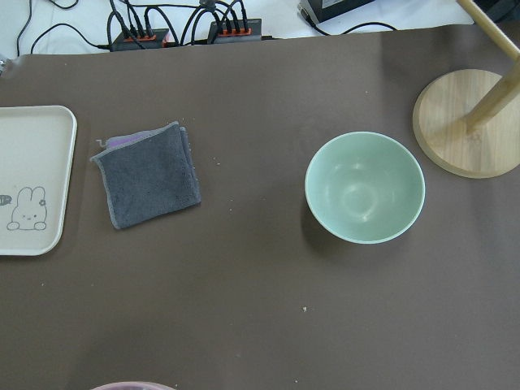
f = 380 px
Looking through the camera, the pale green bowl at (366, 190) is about 47.5 centimetres away.
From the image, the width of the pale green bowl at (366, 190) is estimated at 13.4 centimetres.
